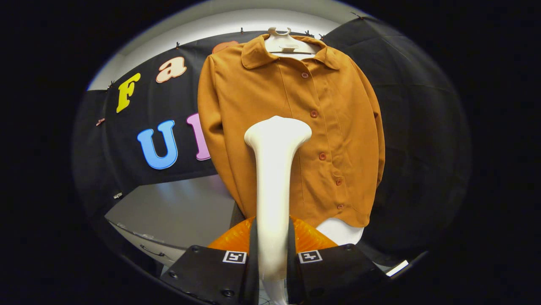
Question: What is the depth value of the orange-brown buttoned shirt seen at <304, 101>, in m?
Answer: 0.255 meters

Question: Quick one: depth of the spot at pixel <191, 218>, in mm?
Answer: 209 millimeters

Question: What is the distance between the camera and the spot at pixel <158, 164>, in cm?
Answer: 65.9 centimeters

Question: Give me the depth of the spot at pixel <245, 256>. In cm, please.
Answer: 6.3 centimeters

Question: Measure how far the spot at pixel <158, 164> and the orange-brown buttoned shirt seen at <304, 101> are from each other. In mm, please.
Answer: 917 millimeters

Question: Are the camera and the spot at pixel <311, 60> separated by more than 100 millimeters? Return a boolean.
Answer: true

